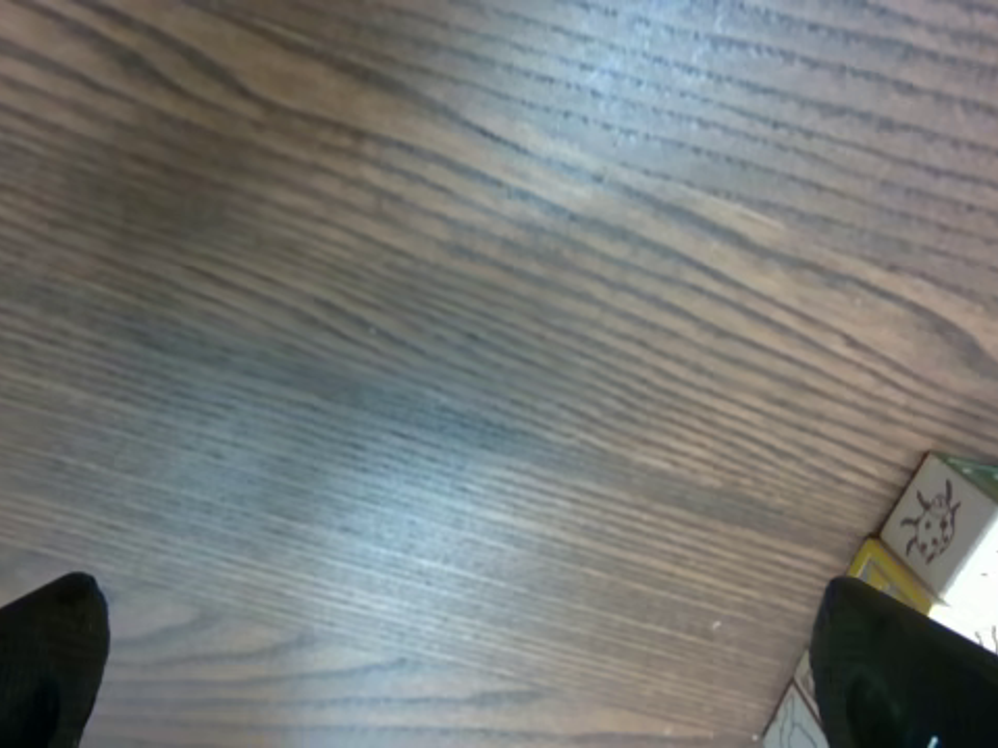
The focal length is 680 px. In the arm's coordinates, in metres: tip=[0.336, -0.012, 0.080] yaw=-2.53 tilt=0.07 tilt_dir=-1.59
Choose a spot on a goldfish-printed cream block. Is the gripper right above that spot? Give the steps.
Goldfish-printed cream block: pixel (994, 541)
Where the gripper would land: (432, 371)
Gap right in the image ≈ 0.141 m
Gap up in the image ≈ -0.034 m
Image right, in the arm's axes = (cos(yaw), sin(yaw)) = (cos(-2.53), sin(-2.53)) = (-0.819, -0.574)
Image up, in the arm's axes = (-sin(yaw), cos(yaw)) = (0.574, -0.819)
Move = gap right × image right + gap up × image up = 0.141 × (-0.819, -0.574) + (-0.034) × (0.574, -0.819) = (-0.135, -0.053) m
Target = tip + move = (0.336, -0.012) + (-0.135, -0.053) = (0.201, -0.065) m
Distance to move = √((-0.135)² + (-0.053)²) = 0.145 m
Lined up (within 0.02 m)? 0.145 ≥ 0.02, so no
